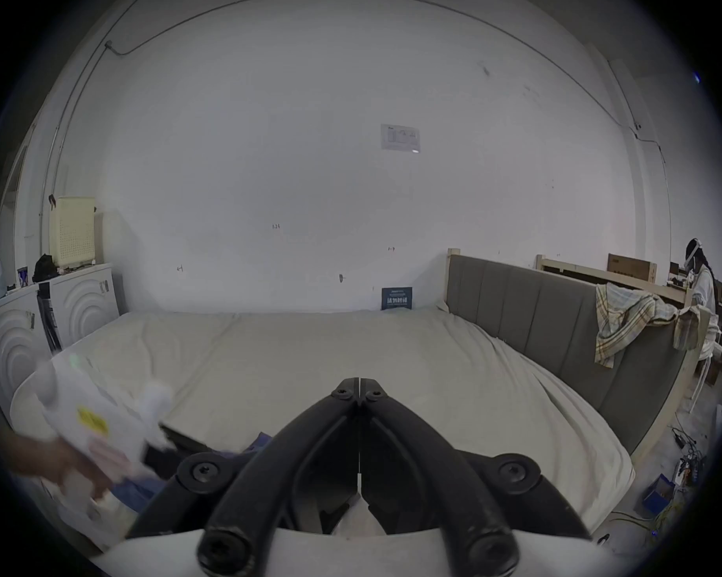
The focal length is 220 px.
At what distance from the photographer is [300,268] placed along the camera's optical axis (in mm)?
1148

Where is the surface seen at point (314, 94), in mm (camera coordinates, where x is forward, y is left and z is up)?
(933, 259, 1102)

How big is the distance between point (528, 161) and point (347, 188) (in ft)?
4.487

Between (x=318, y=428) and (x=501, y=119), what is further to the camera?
(x=501, y=119)

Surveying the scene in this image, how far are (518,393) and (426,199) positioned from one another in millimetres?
1048

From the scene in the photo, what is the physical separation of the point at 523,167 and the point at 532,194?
0.213 meters

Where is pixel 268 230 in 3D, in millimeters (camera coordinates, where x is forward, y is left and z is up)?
(1083, 488, 302)

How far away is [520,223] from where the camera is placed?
4.116 ft

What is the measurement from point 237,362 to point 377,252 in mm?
857

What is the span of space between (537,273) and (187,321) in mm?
1488

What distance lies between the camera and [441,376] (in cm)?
57.4

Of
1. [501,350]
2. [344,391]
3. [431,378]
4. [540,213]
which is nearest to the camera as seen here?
[344,391]

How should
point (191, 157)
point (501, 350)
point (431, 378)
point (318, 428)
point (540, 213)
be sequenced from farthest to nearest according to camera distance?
1. point (540, 213)
2. point (191, 157)
3. point (501, 350)
4. point (431, 378)
5. point (318, 428)

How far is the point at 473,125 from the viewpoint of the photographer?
107.1cm

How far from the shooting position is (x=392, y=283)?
1.231 meters

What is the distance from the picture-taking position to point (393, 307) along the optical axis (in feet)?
4.135

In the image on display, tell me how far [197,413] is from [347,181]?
1154 millimetres

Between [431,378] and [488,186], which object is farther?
[488,186]

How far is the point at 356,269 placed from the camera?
1187mm

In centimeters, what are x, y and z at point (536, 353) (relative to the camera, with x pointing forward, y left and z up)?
(51.7, -52.6, -19.7)

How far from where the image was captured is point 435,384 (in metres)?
0.542

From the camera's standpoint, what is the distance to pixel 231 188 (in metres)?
1.002

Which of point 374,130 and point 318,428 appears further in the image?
point 374,130
